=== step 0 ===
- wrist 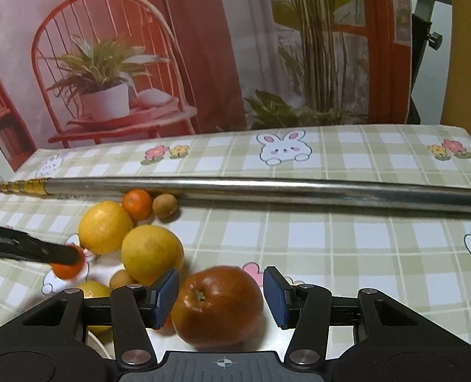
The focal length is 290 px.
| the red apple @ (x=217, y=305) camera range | 7.1 inches |
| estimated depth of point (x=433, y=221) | 9.9 inches |
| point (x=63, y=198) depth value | 16.0 inches |
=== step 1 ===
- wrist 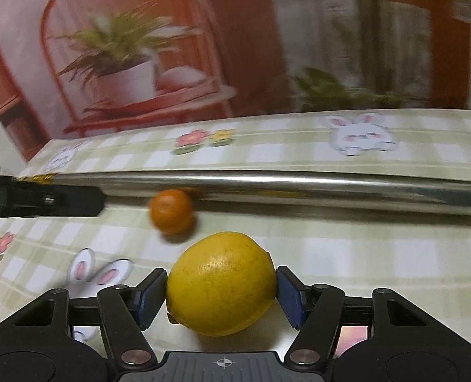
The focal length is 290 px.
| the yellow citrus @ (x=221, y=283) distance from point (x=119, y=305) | 2.0 inches |
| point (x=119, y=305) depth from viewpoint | 3.1 inches |
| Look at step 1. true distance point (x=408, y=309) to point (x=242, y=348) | 4.4 inches |
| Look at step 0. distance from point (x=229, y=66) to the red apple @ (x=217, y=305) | 20.8 inches |
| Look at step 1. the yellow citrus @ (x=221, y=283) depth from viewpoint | 4.7 inches |
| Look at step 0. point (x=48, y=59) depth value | 22.2 inches |
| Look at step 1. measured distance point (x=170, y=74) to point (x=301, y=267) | 19.3 inches |
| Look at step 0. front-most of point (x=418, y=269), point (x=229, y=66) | point (x=418, y=269) |
